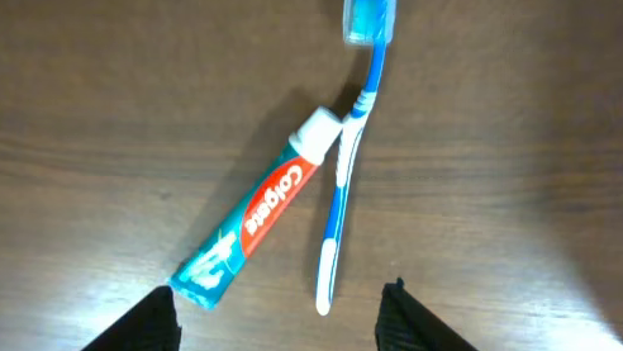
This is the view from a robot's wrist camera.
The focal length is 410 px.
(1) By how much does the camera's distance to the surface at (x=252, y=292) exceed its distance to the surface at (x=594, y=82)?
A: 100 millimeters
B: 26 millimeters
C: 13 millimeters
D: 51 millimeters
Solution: D
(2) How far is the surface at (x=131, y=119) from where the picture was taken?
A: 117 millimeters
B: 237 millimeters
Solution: B
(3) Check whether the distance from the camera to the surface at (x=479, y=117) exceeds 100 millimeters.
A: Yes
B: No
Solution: A
